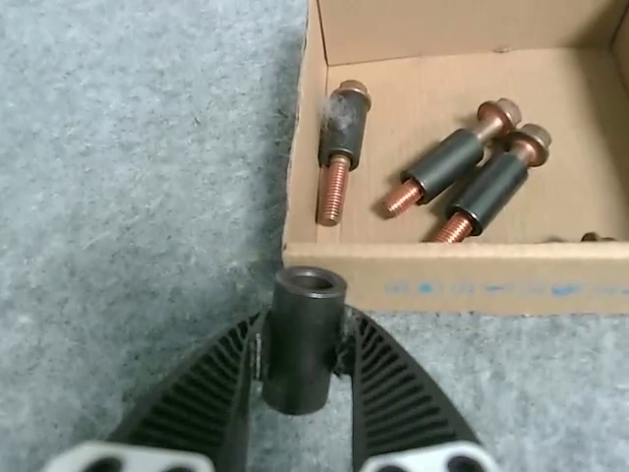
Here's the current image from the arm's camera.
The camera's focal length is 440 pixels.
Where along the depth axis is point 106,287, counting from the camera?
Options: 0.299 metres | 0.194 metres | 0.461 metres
0.194 metres
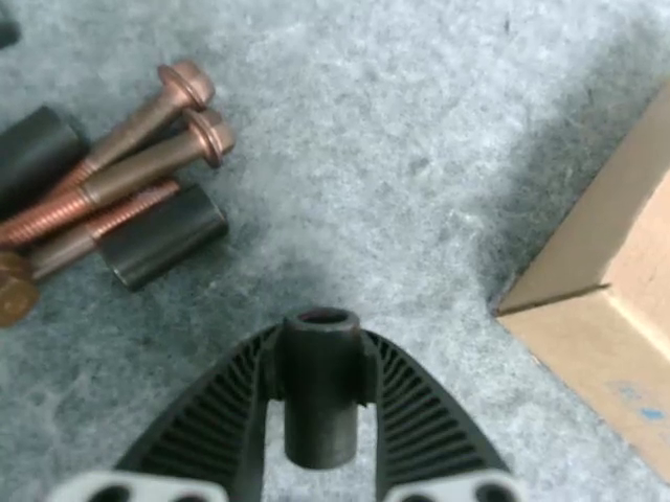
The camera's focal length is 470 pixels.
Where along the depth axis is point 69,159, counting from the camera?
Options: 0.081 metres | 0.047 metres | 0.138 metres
0.138 metres
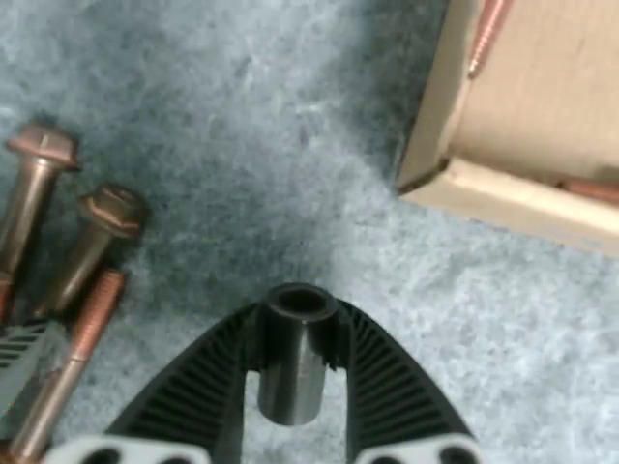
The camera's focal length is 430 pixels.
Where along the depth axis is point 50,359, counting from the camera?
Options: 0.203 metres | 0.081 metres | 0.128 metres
0.128 metres
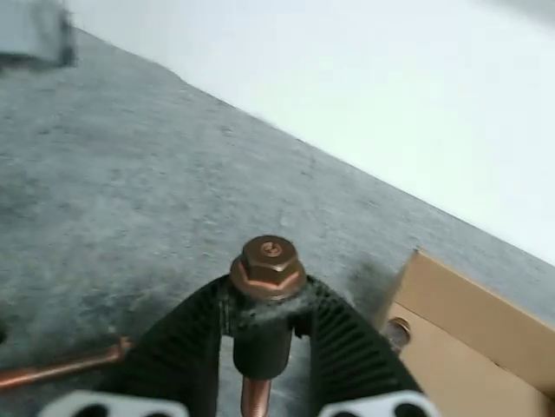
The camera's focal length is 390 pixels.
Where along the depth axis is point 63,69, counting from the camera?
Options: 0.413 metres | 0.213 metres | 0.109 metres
0.413 metres
